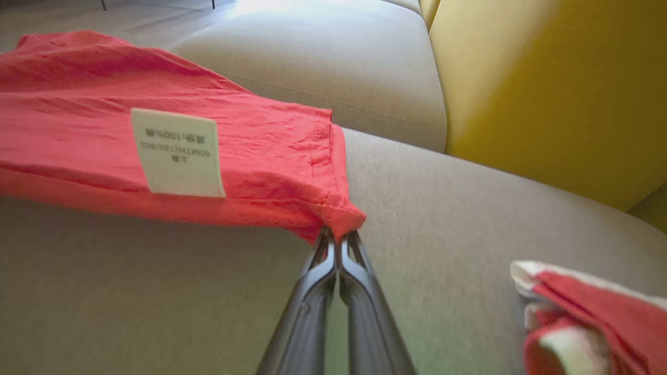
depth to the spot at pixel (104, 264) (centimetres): 14.1
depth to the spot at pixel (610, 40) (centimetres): 28.4
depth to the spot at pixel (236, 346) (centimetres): 12.5
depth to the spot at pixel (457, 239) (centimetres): 19.8
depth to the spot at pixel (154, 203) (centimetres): 12.9
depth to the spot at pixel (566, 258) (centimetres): 20.5
